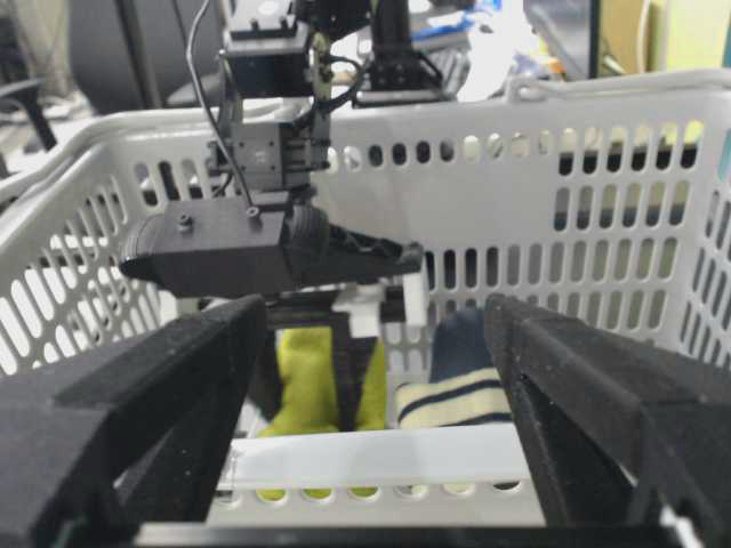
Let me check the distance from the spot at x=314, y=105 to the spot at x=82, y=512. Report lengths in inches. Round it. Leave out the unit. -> 12
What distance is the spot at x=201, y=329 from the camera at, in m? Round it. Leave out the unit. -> 0.12
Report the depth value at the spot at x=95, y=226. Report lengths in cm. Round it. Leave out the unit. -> 44
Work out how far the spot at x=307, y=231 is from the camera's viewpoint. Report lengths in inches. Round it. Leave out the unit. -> 13
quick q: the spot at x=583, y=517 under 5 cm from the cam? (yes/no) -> no
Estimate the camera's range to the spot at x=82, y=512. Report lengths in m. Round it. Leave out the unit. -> 0.08
